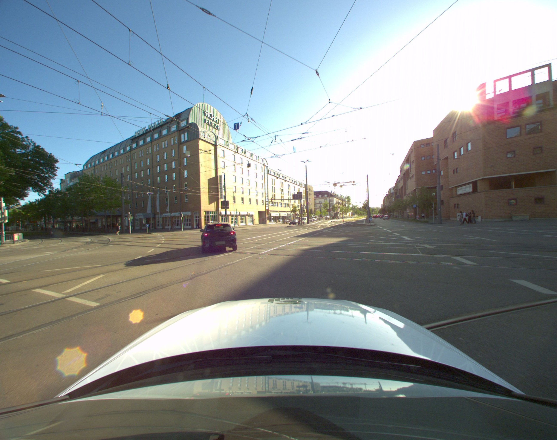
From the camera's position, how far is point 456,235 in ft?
42.0

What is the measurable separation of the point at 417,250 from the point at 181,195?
161 feet

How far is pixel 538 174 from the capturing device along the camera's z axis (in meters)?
29.0

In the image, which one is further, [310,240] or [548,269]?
[310,240]

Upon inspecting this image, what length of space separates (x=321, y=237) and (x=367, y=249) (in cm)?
510

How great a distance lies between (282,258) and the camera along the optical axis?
24.2ft

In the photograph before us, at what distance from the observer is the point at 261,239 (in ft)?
45.5

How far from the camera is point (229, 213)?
52.8m

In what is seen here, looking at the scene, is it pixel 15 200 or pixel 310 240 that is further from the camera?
pixel 15 200

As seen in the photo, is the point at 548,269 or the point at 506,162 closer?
the point at 548,269

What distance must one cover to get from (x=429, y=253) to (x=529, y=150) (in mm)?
36120

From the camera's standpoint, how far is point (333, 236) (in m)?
14.9

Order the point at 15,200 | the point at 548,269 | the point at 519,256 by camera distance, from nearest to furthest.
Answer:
the point at 548,269
the point at 519,256
the point at 15,200

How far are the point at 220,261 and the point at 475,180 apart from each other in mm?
42703

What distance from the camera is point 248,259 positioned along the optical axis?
730 cm

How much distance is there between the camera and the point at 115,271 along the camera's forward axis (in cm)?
616

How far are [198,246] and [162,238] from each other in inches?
277

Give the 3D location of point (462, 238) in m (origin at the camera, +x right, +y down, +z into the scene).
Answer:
(10.00, 1.07, 11.54)

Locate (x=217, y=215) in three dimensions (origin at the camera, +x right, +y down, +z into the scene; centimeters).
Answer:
(-1531, -82, 4933)

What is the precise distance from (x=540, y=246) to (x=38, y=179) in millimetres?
68605

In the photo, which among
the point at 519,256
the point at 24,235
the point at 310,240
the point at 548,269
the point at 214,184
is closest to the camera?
the point at 548,269

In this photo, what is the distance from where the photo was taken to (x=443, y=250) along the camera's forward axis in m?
8.04

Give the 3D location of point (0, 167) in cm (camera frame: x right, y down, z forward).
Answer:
(-3635, -650, 2689)
